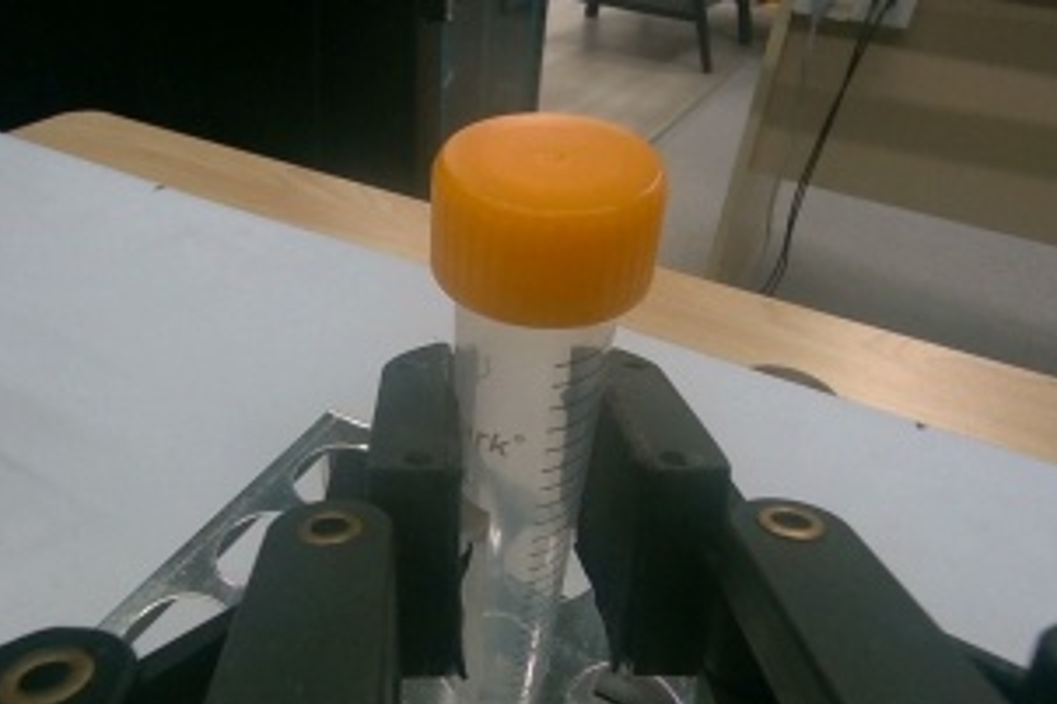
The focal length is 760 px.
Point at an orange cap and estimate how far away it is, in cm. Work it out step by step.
Pixel: (547, 180)
Opposite edges: (432, 218), (659, 218)
Size in pixels = 659 - 432 = 227 px
Physical size: about 1.8 cm
Depth = focal length * physical size / size in pixels = 760 * 1.8 / 227 = 6.0 cm
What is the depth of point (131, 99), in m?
1.278
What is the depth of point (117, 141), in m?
0.527
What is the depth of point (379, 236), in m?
0.438
